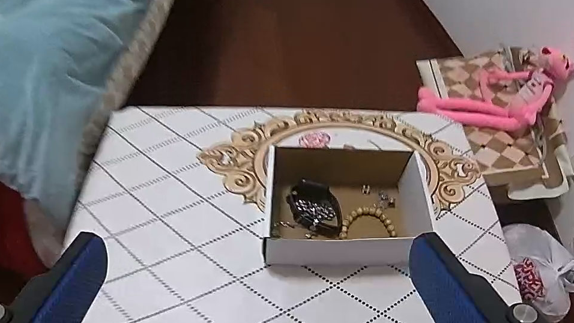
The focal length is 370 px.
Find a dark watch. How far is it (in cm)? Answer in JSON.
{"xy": [315, 200], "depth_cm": 43.3}
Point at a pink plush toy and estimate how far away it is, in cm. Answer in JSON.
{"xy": [520, 113], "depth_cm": 74.4}
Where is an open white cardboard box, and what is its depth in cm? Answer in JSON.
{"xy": [338, 251], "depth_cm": 35.6}
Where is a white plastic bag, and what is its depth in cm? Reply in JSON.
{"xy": [536, 269], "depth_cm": 59.8}
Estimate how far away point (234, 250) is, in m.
0.41
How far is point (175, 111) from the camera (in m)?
0.56
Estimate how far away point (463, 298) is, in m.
0.08
